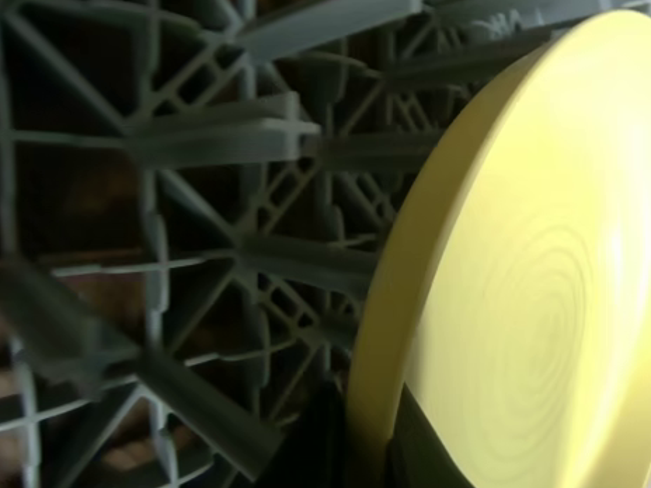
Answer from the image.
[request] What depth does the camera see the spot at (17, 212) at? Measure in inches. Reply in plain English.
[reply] 5.4 inches from the camera.
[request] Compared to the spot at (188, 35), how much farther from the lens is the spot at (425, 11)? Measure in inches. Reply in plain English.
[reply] Something like 2.8 inches.
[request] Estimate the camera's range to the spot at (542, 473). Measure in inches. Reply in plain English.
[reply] About 6.6 inches.
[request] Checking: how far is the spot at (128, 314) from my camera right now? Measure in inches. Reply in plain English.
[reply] Maybe 6.3 inches.
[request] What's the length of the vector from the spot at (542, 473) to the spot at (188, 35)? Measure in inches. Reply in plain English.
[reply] About 8.0 inches apart.
